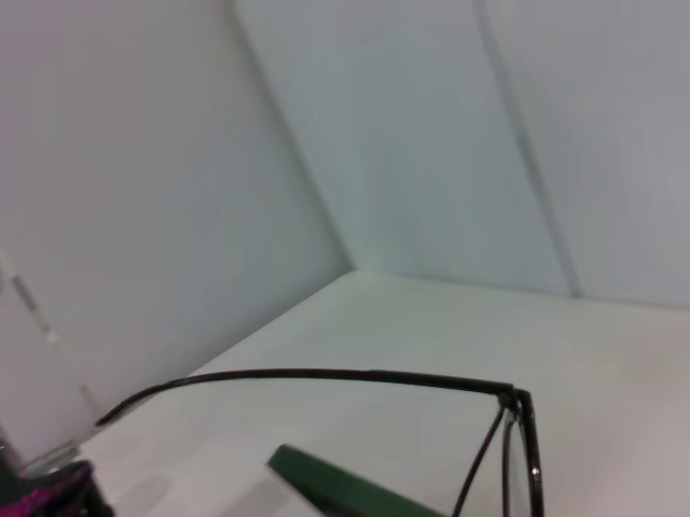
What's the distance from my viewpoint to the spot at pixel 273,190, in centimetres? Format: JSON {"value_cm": 86.2}
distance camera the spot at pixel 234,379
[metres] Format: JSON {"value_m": 0.759}
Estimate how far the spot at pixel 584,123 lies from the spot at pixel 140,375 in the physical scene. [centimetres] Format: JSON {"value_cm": 56.8}
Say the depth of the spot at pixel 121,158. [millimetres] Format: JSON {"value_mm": 749}
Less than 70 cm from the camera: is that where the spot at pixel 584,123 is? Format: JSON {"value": true}
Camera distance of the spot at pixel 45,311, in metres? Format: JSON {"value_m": 0.716}
